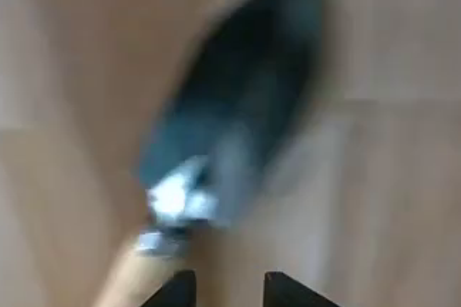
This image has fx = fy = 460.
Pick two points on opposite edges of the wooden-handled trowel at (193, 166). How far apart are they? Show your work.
Real size ≈ 3.4 cm
Edges: (148, 142), (250, 198)
Size in pixels = √((250 − 148)² + (198 − 142)²) = 116 px
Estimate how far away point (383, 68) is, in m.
0.11
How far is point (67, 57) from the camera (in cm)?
11.9
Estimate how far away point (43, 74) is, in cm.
12.3
